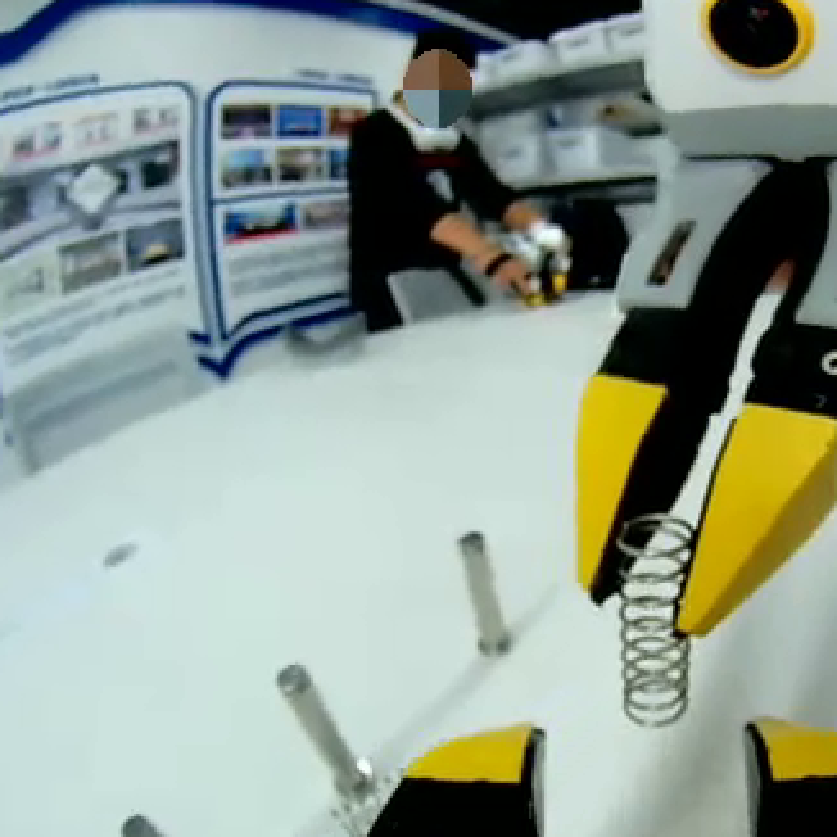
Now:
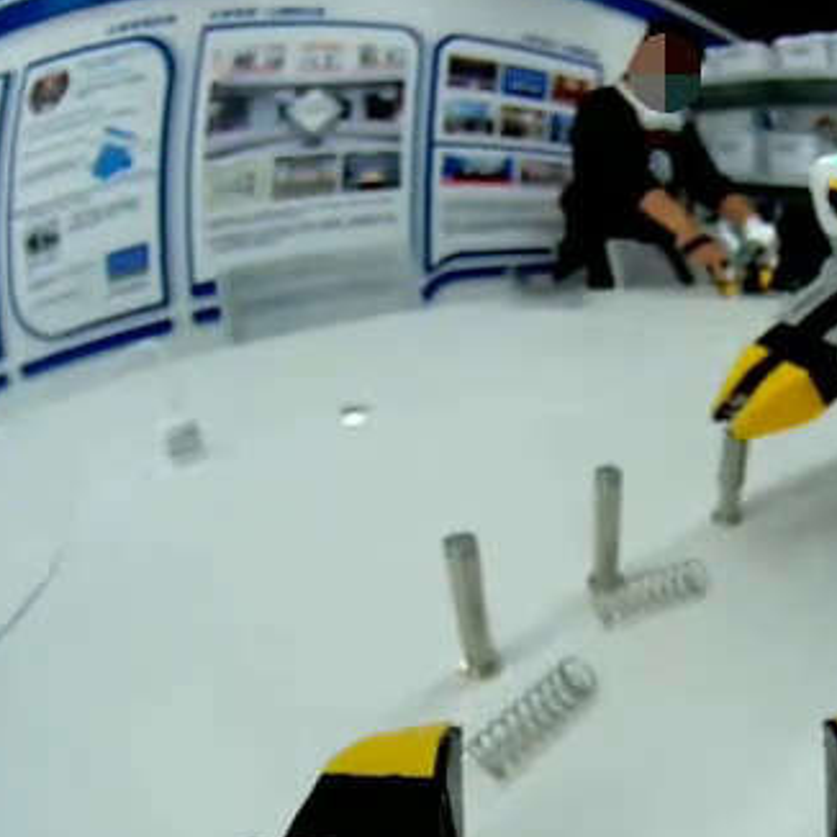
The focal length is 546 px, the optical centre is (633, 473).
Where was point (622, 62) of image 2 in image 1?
[394, 83]
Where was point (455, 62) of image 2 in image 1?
[228, 111]
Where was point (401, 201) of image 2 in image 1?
[188, 270]
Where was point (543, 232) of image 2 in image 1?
[333, 276]
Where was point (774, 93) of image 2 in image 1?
[556, 89]
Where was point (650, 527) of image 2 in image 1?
[407, 675]
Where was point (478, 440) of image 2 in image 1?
[228, 575]
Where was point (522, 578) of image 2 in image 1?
[269, 784]
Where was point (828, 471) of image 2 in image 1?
hidden
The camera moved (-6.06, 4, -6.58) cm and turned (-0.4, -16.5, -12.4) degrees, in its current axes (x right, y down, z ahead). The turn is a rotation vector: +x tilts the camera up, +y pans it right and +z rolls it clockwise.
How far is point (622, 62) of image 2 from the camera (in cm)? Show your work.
In image 1: (394, 83)
Lens distortion: too large to triangulate
Estimated depth ≈ 232.9 cm
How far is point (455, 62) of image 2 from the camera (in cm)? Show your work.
In image 1: (228, 111)
Lens distortion: too large to triangulate
Estimated depth ≈ 176.1 cm
